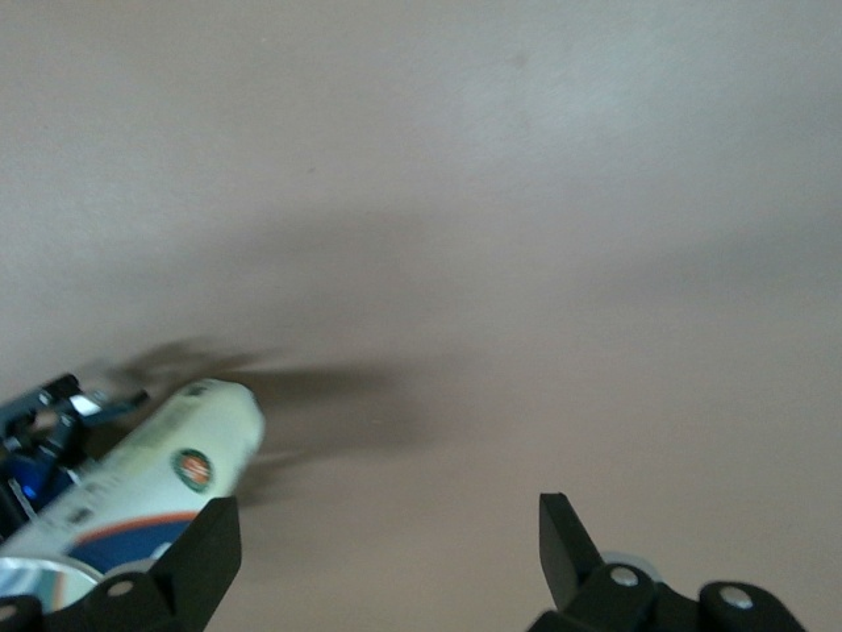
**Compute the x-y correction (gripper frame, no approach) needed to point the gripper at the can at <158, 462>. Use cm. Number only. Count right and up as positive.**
[-13.7, -3.5]

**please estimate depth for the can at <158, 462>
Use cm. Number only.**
28.4

